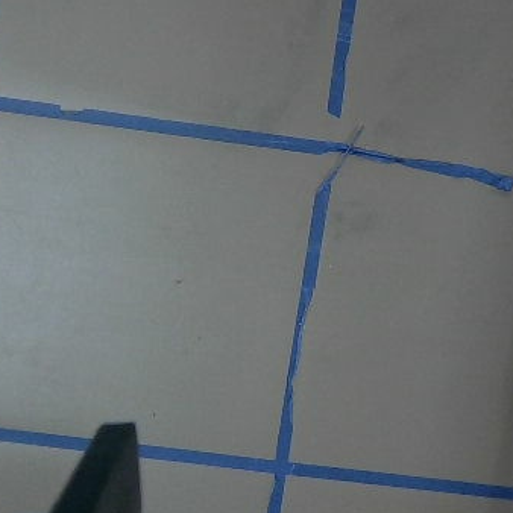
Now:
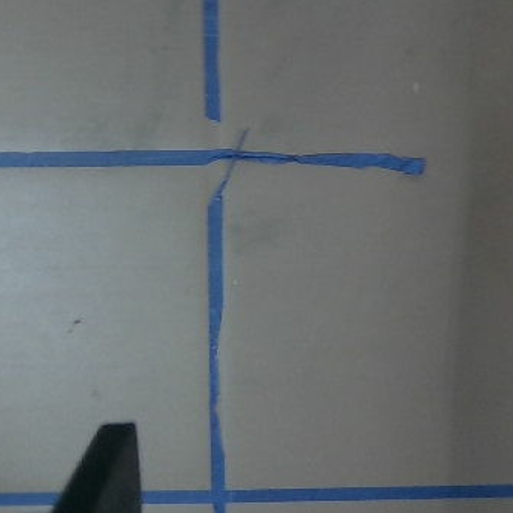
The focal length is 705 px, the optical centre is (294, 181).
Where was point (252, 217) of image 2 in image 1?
[354, 208]
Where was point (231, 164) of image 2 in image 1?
[343, 157]
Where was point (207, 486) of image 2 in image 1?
[272, 456]
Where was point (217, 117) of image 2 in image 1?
[337, 113]
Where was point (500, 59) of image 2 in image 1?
out of view
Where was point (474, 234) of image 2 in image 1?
out of view
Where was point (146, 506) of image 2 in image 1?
[210, 468]
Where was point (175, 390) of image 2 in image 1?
[256, 360]
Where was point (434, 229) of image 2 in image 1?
out of view
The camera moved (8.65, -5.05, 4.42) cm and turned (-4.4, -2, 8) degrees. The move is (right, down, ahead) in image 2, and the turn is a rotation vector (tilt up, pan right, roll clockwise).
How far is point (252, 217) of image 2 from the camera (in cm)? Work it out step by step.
Same point in image 1: (354, 208)
Lens distortion: small
Without the rotation = (354, 208) rotated by (4.4, 2, -8) degrees = (378, 144)
Disparity in x = 378 - 252 = 126 px
Pixels from centre = 378 - 294 = 84 px
Depth = (focal length * move right - pixels from centre * move ahead) / disparity = (705 * 8.65 - 84 * 4.42) / 126 = (6098.25 - 371.28) / 126 = 5726.97 / 126 = 45.5 cm
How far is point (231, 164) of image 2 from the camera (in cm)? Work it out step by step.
Same point in image 1: (343, 157)
Lens distortion: small
Without the rotation = (343, 157) rotated by (4.4, 2, -8) degrees = (360, 94)
Disparity in x = 360 - 231 = 129 px
Pixels from centre = 360 - 294 = 66 px
Depth = (focal length * move right - pixels from centre * move ahead) / disparity = (705 * 8.65 - 66 * 4.42) / 129 = (6098.25 - 291.72) / 129 = 5806.53 / 129 = 45.0 cm
